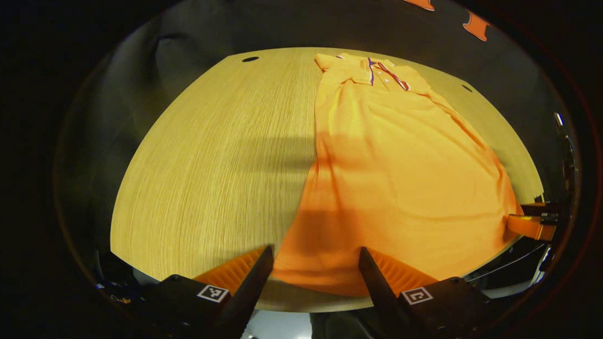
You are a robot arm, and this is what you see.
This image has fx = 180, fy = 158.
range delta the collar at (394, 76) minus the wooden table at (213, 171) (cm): 12.5
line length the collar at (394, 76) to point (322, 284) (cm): 47.5
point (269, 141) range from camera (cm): 22.1
